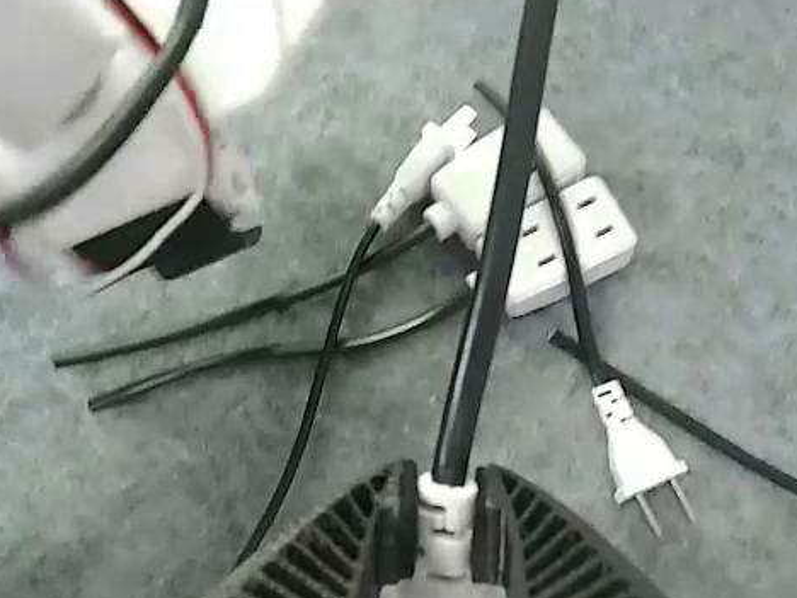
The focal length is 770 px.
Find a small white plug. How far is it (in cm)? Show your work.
Location: (642, 460)
Opposite edges: (610, 464), (669, 451)
Span in the image = √((669 - 610)² + (464 - 451)²) = 60 px
Real span ≈ 2.1 cm
Distance from the camera = focal length · real span / span in the image = 770 · 2.1 / 60 = 26.9 cm
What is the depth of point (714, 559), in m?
0.255
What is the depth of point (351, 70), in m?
0.332
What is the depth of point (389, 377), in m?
0.275
